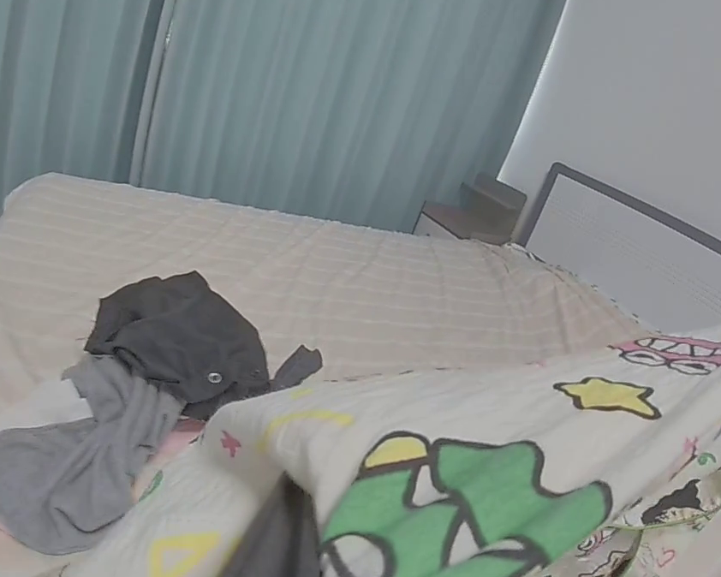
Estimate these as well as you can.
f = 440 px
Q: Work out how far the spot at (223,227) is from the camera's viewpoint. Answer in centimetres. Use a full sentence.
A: The range from the camera to the spot at (223,227) is 120 cm.
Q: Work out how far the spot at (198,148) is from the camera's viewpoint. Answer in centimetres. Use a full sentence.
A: The range from the camera to the spot at (198,148) is 147 cm.
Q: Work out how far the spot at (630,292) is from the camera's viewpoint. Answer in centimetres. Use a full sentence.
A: The range from the camera to the spot at (630,292) is 157 cm.
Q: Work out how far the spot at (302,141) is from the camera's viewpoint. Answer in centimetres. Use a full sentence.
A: The range from the camera to the spot at (302,141) is 164 cm.
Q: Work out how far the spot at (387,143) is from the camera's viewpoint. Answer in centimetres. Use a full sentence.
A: The range from the camera to the spot at (387,143) is 181 cm.
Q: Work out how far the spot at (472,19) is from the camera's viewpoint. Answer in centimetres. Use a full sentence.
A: The range from the camera to the spot at (472,19) is 166 cm.
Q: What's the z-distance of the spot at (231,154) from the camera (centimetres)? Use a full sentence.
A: The spot at (231,154) appears at a camera distance of 155 cm.
